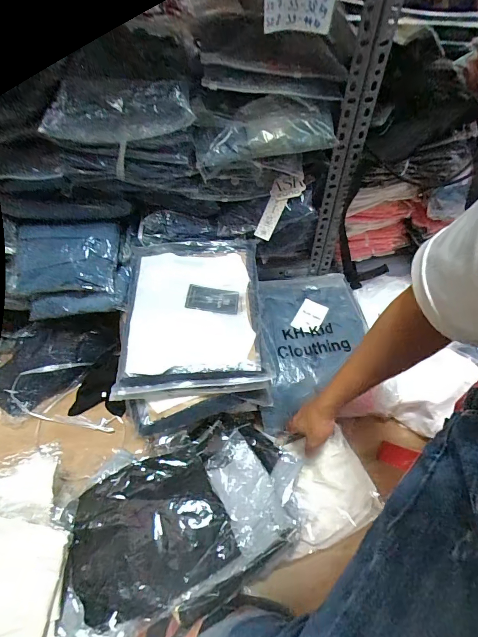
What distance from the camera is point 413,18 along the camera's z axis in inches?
30.89

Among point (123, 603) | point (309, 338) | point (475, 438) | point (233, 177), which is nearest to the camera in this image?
point (475, 438)

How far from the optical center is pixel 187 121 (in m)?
0.541

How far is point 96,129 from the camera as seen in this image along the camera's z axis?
56.6cm

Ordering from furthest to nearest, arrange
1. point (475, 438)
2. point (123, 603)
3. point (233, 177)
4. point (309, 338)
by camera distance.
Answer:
point (309, 338)
point (233, 177)
point (123, 603)
point (475, 438)

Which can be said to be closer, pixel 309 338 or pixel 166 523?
pixel 166 523

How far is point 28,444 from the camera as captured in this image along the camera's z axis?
755 mm

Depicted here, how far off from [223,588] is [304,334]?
457 millimetres

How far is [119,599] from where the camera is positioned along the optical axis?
0.503 metres

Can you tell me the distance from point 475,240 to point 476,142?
545mm

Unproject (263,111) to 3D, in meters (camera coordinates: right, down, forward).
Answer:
(0.041, -0.339, 0.578)

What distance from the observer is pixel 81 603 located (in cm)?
51.1

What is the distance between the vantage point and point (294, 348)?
719mm

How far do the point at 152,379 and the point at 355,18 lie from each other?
1012 millimetres

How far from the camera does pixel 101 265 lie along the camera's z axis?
2.305 feet

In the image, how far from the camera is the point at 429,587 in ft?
0.698

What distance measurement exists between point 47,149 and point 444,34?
99.7cm

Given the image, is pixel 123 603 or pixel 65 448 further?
pixel 65 448

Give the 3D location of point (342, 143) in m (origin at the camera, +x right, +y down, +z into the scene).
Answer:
(0.178, -0.300, 0.606)

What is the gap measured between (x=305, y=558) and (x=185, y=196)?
708 millimetres

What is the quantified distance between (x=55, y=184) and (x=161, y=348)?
35.6cm

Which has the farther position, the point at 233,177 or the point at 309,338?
the point at 309,338

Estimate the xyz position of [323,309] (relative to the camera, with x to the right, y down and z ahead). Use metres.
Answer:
(0.191, -0.020, 0.792)
